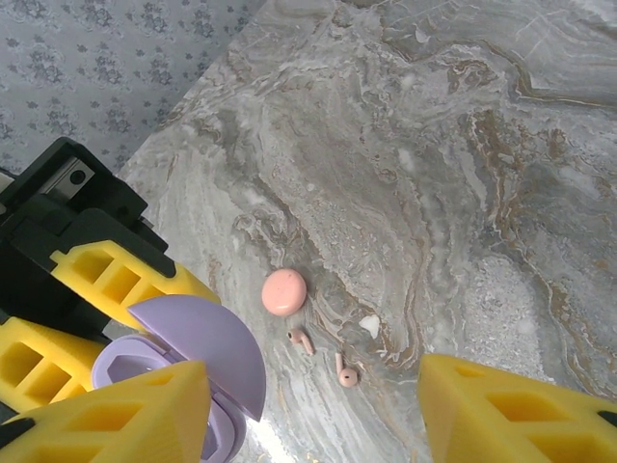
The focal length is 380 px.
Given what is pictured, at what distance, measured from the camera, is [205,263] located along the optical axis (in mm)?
473

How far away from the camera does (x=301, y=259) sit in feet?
1.35

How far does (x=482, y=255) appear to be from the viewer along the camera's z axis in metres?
0.33

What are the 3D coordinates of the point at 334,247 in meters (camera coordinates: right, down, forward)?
(0.025, 0.017, 0.400)

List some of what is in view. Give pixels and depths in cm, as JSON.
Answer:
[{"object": "grey marble table", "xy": [463, 145], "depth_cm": 37.9}, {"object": "round salmon-pink disc", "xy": [284, 292], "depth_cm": 38.1}]

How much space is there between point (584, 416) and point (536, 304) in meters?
0.27

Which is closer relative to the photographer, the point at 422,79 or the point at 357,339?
the point at 357,339

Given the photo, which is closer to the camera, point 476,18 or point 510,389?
point 510,389

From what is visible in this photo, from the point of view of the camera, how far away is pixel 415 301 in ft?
1.11

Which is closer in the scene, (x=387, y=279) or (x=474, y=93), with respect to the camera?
(x=387, y=279)

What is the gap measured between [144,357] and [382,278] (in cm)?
28.5

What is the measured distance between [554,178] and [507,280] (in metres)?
0.10

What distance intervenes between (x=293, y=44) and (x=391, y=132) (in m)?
0.26

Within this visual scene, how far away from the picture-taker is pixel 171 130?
62.7cm

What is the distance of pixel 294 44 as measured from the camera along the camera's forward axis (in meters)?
0.57

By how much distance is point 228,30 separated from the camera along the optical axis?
690 millimetres

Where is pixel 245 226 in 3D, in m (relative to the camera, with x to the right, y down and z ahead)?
(-0.081, -0.006, 0.468)

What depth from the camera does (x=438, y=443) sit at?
0.269ft
